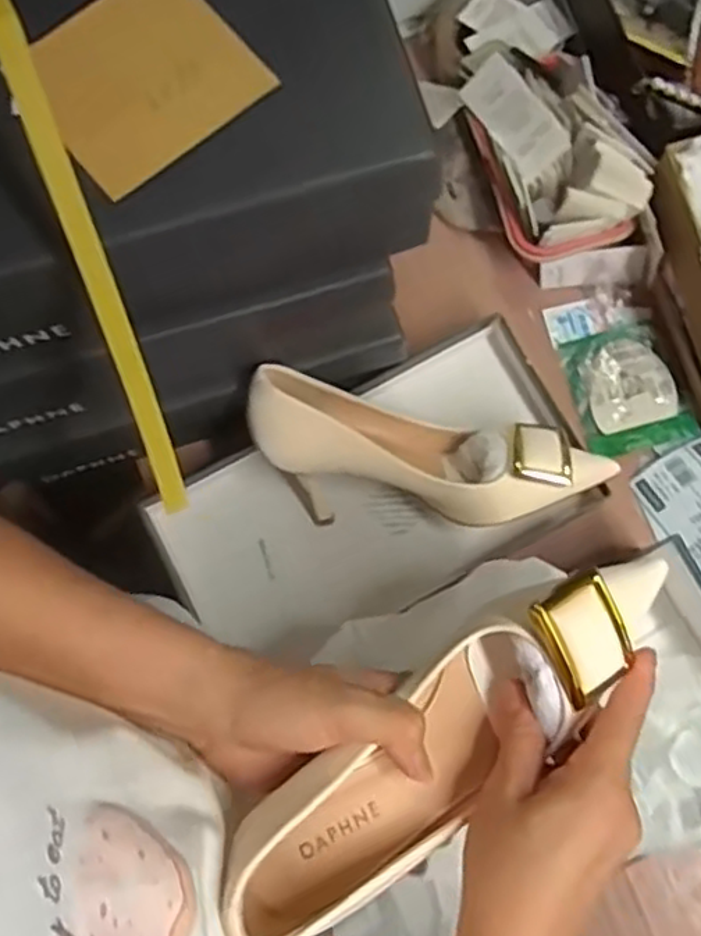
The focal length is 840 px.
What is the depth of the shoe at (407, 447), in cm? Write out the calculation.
Edge pixels: (248, 391), (615, 478)
Physical span parallel to the image plane ≈ 26.2 cm
Apparent span = √((615 - 248)² + (478 - 391)²) = 377 px
Distance = focal length · physical span / apparent span = 840 · 26.2 / 377 = 58.4 cm
